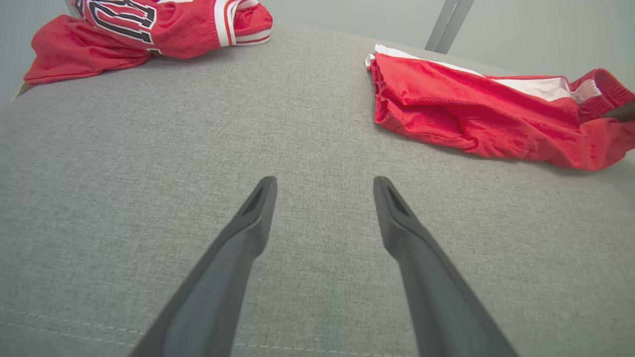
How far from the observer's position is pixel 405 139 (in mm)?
227

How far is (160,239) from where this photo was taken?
0.15 meters

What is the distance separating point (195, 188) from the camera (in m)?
0.17

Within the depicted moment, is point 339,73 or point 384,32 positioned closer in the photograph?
point 339,73

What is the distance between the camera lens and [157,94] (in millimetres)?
222

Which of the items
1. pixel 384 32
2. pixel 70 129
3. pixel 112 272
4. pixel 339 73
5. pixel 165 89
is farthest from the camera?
pixel 384 32

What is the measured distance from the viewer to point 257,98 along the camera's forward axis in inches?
9.26

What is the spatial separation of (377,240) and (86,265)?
181 millimetres

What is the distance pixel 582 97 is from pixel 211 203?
0.42 m

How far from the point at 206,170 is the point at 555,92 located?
0.41 m

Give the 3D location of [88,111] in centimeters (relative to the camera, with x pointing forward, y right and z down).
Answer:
(20.0, -19.6, -5.1)

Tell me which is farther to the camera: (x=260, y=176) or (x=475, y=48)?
(x=475, y=48)

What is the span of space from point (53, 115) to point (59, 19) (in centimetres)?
13.5

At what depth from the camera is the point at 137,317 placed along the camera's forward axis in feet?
0.43

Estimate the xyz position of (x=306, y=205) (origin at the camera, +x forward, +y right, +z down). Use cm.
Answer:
(17.4, -0.7, 2.5)

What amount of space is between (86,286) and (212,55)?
0.829 feet

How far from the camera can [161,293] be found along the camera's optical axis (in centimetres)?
13.6

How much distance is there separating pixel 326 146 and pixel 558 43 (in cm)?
92.6

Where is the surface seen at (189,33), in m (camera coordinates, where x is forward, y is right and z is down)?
(0.238, -0.128, -0.137)

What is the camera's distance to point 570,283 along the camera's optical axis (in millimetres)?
170

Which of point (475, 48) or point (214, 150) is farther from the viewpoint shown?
point (475, 48)

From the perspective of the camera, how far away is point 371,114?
0.802 feet

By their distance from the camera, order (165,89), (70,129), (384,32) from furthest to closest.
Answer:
(384,32) → (165,89) → (70,129)
